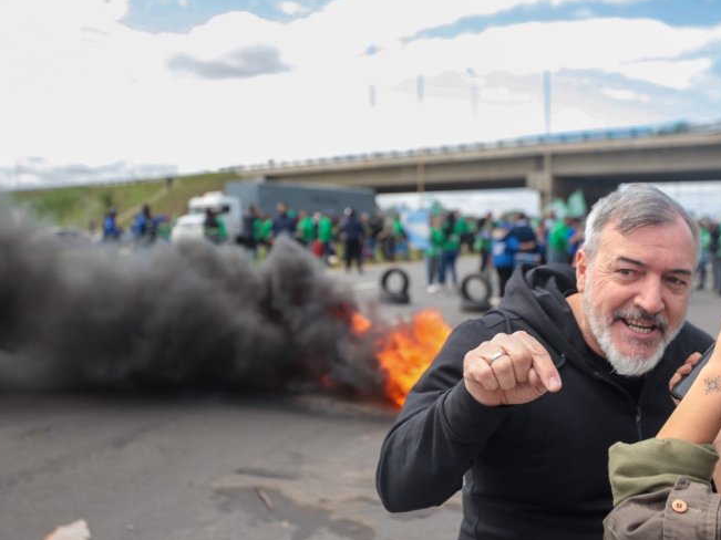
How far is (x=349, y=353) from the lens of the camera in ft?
23.4

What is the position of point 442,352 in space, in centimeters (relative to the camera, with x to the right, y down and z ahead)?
(22, 22, 194)

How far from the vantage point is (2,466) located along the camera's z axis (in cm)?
507

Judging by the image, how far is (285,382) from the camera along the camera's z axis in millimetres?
7526

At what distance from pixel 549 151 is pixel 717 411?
153 ft

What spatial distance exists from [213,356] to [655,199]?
20.0 ft

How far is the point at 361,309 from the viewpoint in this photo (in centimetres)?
778

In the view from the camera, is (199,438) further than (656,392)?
Yes

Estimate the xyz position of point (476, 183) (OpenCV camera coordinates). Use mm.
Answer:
(8702, -6502, 53945)

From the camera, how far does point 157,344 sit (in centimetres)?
729

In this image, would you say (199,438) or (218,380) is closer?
(199,438)

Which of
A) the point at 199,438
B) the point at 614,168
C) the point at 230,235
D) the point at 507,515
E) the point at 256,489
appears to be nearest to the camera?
the point at 507,515

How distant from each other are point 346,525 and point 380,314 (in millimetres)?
3758

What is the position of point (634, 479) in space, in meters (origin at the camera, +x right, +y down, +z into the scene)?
(0.47, 0.36, 1.24)

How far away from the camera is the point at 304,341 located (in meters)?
7.39

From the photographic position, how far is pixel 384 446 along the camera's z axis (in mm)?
1797

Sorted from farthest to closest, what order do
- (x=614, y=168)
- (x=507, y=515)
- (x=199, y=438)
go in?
(x=614, y=168), (x=199, y=438), (x=507, y=515)

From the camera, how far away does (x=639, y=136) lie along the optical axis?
41.6 meters

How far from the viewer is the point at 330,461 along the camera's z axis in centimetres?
523

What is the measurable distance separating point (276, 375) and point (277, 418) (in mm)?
1123

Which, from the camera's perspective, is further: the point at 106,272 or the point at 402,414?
the point at 106,272

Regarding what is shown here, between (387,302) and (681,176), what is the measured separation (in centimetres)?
3616

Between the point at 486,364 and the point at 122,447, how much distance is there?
472 cm
